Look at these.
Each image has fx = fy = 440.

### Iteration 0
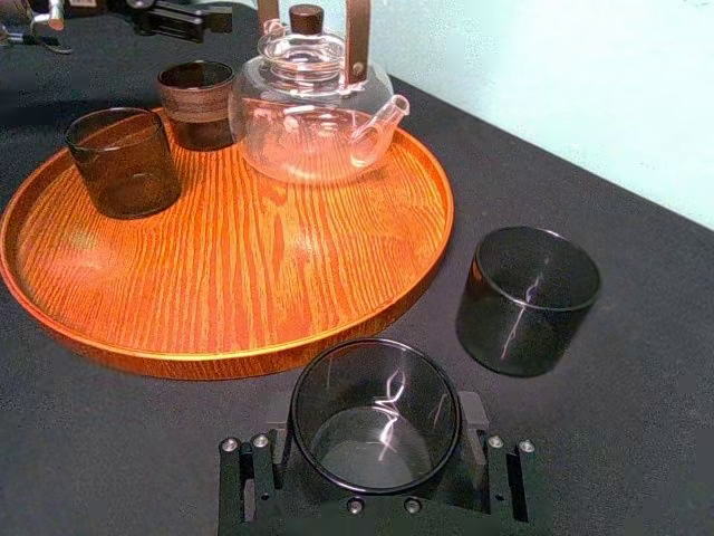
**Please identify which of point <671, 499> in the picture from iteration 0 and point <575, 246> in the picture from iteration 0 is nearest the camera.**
point <671, 499> in the picture from iteration 0


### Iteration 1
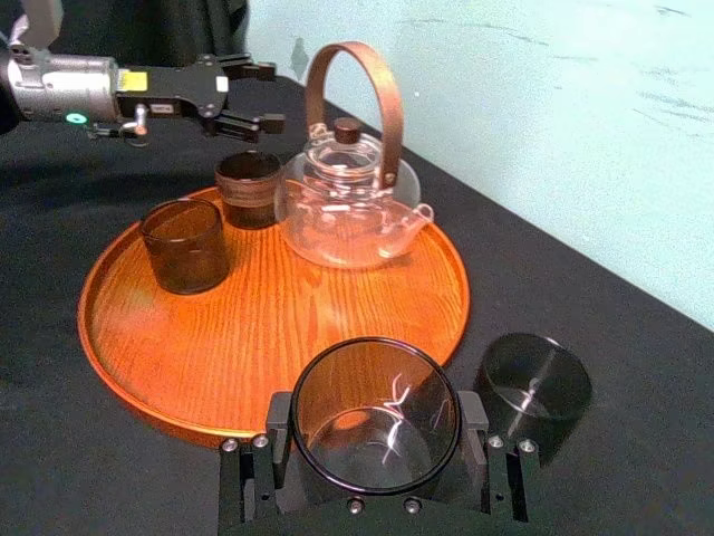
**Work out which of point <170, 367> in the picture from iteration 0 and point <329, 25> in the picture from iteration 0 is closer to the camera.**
point <170, 367> in the picture from iteration 0

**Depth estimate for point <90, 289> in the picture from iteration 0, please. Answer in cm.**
27.8

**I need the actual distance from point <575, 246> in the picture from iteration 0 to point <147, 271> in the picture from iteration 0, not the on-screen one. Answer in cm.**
26.8

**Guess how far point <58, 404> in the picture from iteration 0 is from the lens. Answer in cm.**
22.6

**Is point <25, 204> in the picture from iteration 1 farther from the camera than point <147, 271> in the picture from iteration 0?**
yep

